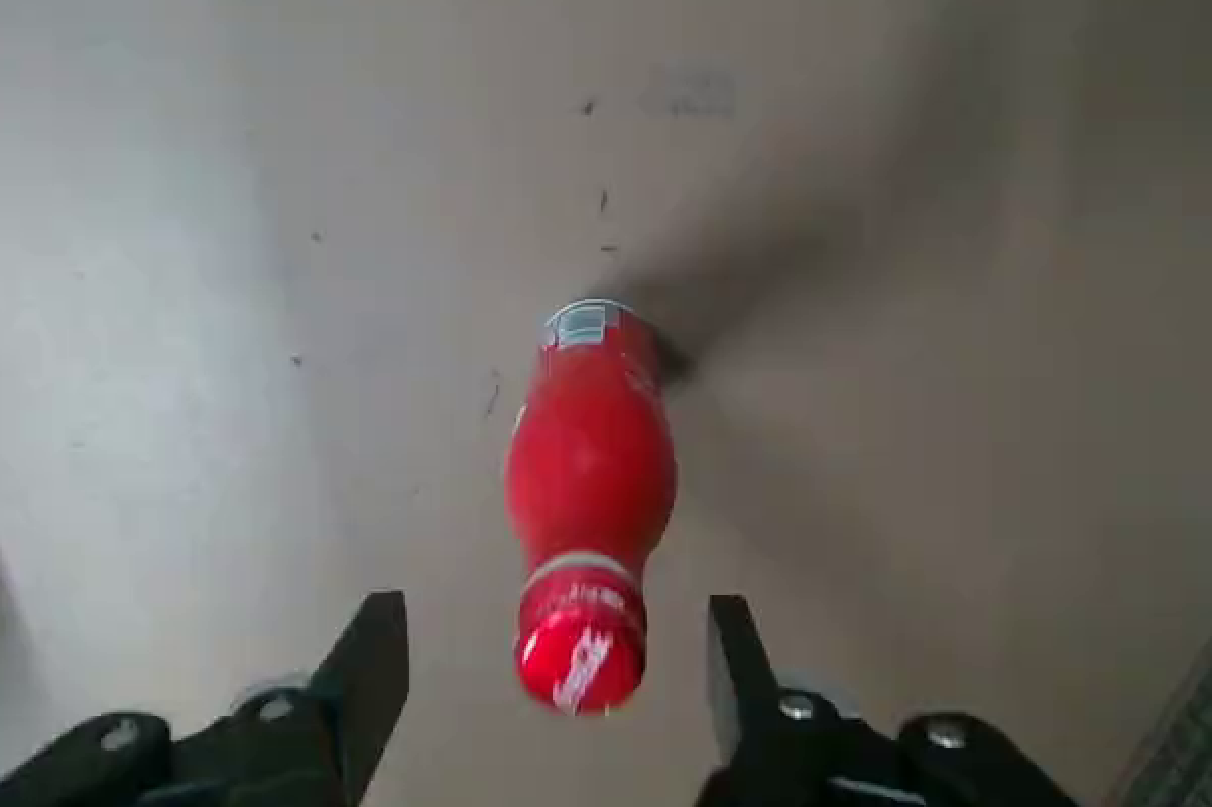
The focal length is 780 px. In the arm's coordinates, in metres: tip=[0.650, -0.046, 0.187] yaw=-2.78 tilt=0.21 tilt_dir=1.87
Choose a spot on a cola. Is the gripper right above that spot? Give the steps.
Cola: at (591, 469)
Spot straight below the gripper: (561, 613)
Error right in the picture ≈ 0.004 m
Error up in the picture ≈ 0.011 m
Picture right, in the arm's axes = (cos(yaw), sin(yaw)) = (cos(-2.78), sin(-2.78)) = (-0.935, -0.354)
Picture up, in the arm's axes = (-sin(yaw), cos(yaw)) = (0.354, -0.935)
Move = error right * picture right + error up * picture up = 0.004 * (-0.935, -0.354) + 0.011 * (0.354, -0.935) = (0.000, -0.012) m
Goal = tip + move = (0.650, -0.046) + (0.000, -0.012) = (0.650, -0.058) m
Length of the move = sqrt(0.000^2 + (-0.012)^2) = 0.012 m
Lined up (within 0.02 m)? 0.012 < 0.02, so yes
